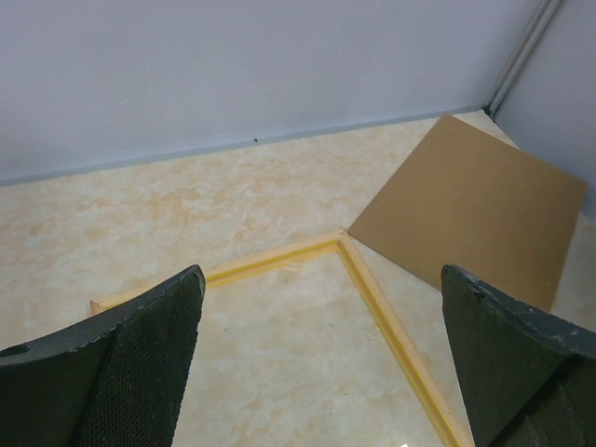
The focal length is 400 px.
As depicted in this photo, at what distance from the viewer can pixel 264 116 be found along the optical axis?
2.277 ft

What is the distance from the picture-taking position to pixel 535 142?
2.682 feet

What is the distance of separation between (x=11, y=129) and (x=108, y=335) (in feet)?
1.97

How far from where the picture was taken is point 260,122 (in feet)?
2.30

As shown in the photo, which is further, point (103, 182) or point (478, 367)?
point (103, 182)

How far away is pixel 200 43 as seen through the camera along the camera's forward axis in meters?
0.56

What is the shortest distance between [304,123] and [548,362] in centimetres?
69.4

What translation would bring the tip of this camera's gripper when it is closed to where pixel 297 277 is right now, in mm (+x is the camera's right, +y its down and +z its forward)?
(-9, 54, 395)

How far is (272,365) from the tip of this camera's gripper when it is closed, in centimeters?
35.3

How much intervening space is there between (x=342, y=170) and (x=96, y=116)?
1.243ft

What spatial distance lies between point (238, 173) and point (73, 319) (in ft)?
1.00

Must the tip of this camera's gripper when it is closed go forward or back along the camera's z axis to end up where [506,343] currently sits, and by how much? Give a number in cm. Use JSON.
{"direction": "back", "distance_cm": 5.6}

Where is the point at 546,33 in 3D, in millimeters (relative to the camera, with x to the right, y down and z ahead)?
(480, -367, 741)

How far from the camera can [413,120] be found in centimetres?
80.8

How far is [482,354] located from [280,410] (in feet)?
1.25

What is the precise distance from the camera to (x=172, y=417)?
0.12 metres

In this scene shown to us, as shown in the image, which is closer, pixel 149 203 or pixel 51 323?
pixel 51 323

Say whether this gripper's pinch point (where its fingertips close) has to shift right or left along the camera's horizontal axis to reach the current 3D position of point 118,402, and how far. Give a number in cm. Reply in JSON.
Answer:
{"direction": "left", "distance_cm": 4.8}

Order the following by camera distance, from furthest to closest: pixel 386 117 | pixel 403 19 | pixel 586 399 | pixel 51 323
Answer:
pixel 386 117, pixel 403 19, pixel 51 323, pixel 586 399

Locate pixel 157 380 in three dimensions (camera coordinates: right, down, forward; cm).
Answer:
(-3.7, 4.1, 10.8)

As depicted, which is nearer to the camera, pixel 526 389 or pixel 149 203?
pixel 526 389

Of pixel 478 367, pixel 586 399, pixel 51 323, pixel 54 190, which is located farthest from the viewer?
pixel 54 190

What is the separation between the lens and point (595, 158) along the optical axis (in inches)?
27.80

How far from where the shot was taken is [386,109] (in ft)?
2.59

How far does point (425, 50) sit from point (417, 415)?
0.60 m

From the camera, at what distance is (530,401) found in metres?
0.08

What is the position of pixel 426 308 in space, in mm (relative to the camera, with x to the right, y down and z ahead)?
(176, 116, 536)
